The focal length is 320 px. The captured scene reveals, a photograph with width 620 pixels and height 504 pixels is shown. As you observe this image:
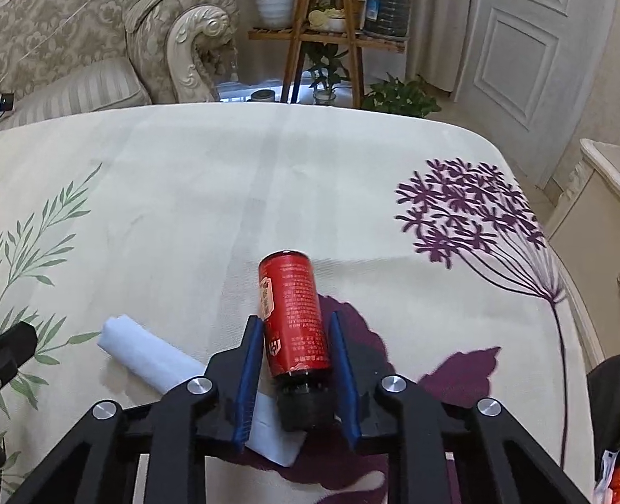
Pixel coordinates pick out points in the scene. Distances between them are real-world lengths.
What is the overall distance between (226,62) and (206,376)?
4.175 feet

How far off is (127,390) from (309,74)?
138.7 cm

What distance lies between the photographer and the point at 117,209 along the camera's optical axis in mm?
178

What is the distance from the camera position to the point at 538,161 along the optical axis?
1220 millimetres

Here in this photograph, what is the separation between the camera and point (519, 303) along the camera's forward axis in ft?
0.460

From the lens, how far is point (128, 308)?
0.137m

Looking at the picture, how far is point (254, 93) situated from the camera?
3.966 feet

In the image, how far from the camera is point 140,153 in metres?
0.217

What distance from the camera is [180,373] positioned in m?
0.109

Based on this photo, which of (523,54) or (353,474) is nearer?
(353,474)

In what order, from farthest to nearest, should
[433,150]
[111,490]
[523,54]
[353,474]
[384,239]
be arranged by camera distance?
[523,54] → [433,150] → [384,239] → [353,474] → [111,490]

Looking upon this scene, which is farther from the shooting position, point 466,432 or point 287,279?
point 287,279

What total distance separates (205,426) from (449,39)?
82.40 inches

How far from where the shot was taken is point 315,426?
0.323ft

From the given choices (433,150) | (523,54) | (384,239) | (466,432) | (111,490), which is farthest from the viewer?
(523,54)

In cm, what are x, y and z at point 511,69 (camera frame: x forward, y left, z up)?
(121.1, -106.6, 93.8)

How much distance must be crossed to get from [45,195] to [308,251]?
216 mm

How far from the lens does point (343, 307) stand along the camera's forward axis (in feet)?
0.468

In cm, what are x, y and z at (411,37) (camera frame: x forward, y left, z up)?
(150.8, -61.9, 126.4)

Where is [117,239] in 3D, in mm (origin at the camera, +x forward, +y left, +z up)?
(163, 113, 7)

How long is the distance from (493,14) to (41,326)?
2.052 metres

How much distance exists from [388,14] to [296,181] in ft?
3.494

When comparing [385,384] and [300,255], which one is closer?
[385,384]
